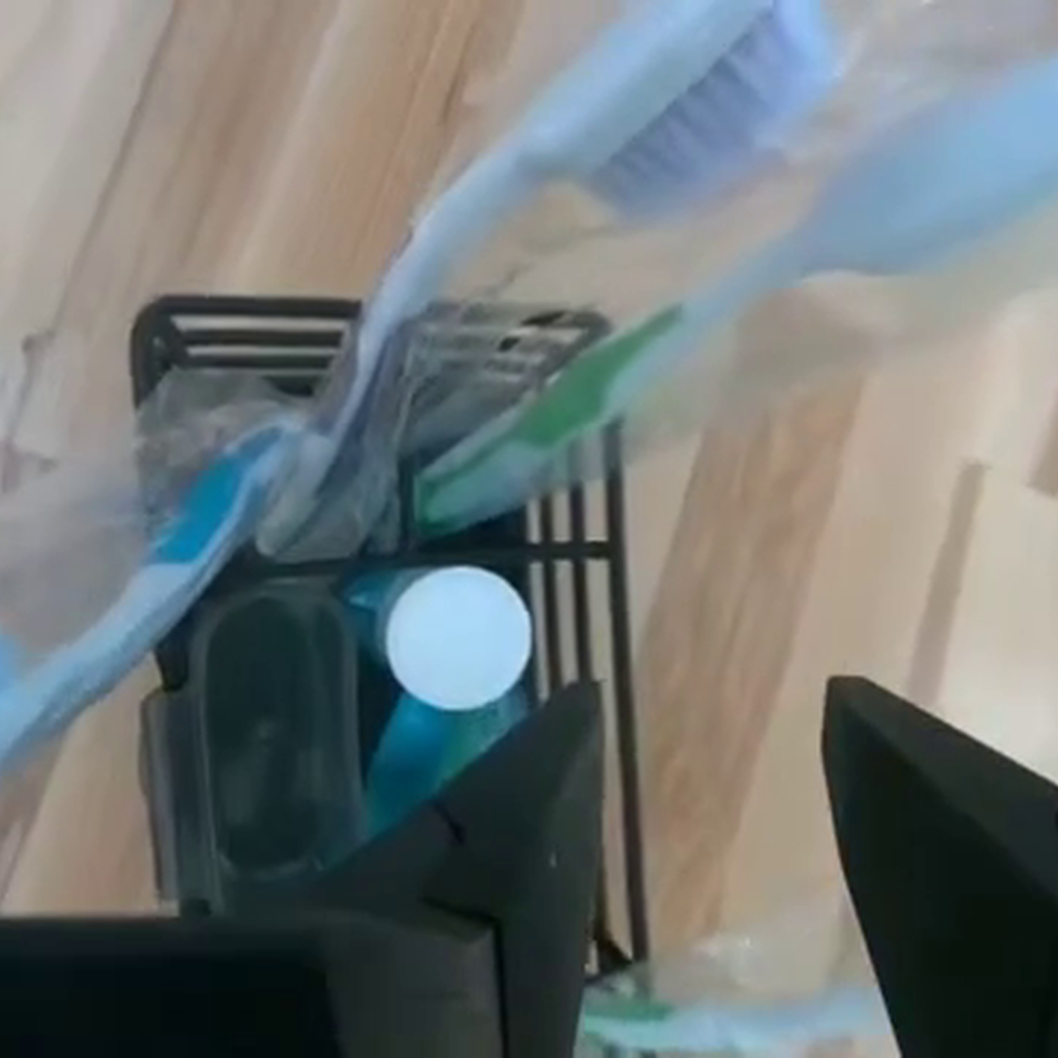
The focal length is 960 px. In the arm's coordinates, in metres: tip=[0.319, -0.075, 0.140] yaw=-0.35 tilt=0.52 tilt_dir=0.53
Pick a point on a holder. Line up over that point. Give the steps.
Holder: at (383, 733)
Going straight down, the gripper lands at: (481, 636)
Error right in the image ≈ -0.034 m
Error up in the image ≈ -0.009 m
Image right, in the arm's axes = (cos(yaw), sin(yaw)) = (cos(-0.35), sin(-0.35)) = (0.939, -0.343)
Image up, in the arm's axes = (-sin(yaw), cos(yaw)) = (0.343, 0.939)
Move = error right × image right + error up × image up = -0.034 × (0.939, -0.343) + (-0.009) × (0.343, 0.939) = (-0.035, 0.003) m
Goal = tip + move = (0.319, -0.075) + (-0.035, 0.003) = (0.284, -0.072) m
Length of the move = √((-0.035)² + 0.003²) = 0.035 m
Lined up already (within 0.02 m)? 0.035 ≥ 0.02, so no
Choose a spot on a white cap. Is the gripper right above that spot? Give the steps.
White cap: at (462, 636)
Going straight down, the gripper lands at: (481, 636)
Error right in the image ≈ -0.023 m
Error up in the image ≈ 0.005 m
Image right, in the arm's axes = (cos(yaw), sin(yaw)) = (cos(-0.35), sin(-0.35)) = (0.939, -0.343)
Image up, in the arm's axes = (-sin(yaw), cos(yaw)) = (0.343, 0.939)
Move = error right × image right + error up × image up = -0.023 × (0.939, -0.343) + 0.005 × (0.343, 0.939) = (-0.020, 0.013) m
Goal = tip + move = (0.319, -0.075) + (-0.020, 0.013) = (0.299, -0.062) m
Length of the move = √((-0.020)² + 0.013²) = 0.024 m
Lined up (within 0.02 m)? 0.024 ≥ 0.02, so no
